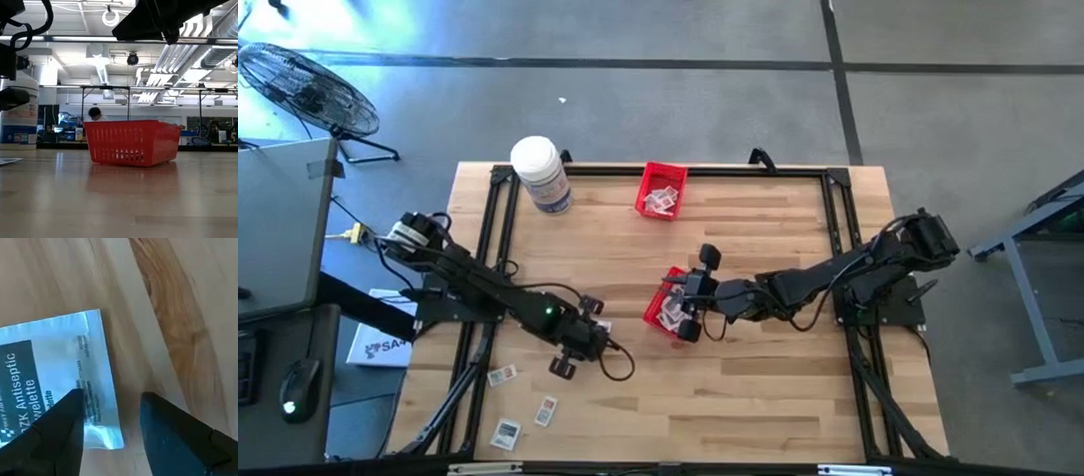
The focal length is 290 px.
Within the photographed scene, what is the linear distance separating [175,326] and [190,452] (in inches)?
1.88

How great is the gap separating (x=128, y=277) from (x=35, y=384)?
5.2 cm

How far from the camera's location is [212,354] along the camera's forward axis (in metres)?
0.105

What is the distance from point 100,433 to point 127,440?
0.010 meters

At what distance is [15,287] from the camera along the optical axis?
104mm

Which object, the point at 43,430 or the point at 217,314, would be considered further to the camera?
the point at 217,314

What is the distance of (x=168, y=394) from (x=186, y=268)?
0.044m

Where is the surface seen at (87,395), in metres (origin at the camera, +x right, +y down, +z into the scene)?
(-0.012, 0.014, 0.107)

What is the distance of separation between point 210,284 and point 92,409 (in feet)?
0.198

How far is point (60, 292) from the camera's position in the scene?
0.104m

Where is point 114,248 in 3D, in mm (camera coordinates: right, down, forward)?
(-2, -38, 102)

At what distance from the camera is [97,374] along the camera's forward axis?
106mm

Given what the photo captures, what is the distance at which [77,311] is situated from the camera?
10.4 cm

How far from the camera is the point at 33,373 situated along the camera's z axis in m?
0.107

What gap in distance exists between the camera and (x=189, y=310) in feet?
0.339

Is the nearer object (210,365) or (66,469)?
(66,469)

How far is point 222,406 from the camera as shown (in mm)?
107

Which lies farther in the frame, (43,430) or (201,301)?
(201,301)

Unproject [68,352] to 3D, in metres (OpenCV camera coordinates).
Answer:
(-0.019, -0.001, 0.106)

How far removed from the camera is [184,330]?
0.104 meters

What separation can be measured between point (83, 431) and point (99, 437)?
0.013 m
